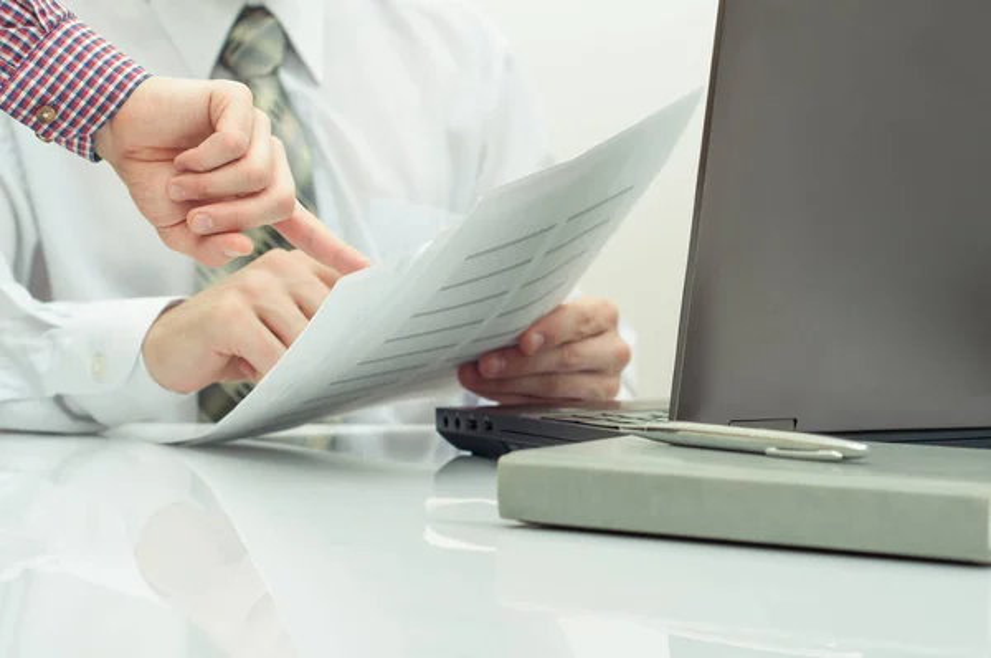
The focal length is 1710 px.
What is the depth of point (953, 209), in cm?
87.3
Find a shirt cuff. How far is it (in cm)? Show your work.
Position in the image: (118, 364)
Edge pixels: (113, 301), (123, 424)
Size in the image = √((123 - 113)² + (424 - 301)²) = 123 px
True size ≈ 9.6 cm
Depth = focal length × true size / size in the image = 1710 × 9.6 / 123 = 133.5 cm
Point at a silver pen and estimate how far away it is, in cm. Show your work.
Position in the image: (752, 440)
Edge pixels: (623, 430), (867, 450)
Size in the image = √((867 - 623)² + (450 - 430)²) = 245 px
True size ≈ 11.5 cm
Depth = focal length × true size / size in the image = 1710 × 11.5 / 245 = 80.3 cm
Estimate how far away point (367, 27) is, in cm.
195.3
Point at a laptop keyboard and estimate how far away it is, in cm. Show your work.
Position in the image: (610, 419)
Edge pixels: (540, 415), (668, 419)
Size in the image = √((668 - 540)² + (419 - 415)²) = 128 px
True size ≈ 7.9 cm
Depth = focal length × true size / size in the image = 1710 × 7.9 / 128 = 105.5 cm
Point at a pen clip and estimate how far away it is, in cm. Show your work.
Position in the image: (805, 453)
Edge pixels: (765, 452), (841, 457)
Size in the image = √((841 - 765)² + (457 - 452)²) = 76 px
True size ≈ 3.5 cm
Depth = focal length × true size / size in the image = 1710 × 3.5 / 76 = 78.8 cm
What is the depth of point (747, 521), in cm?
76.0
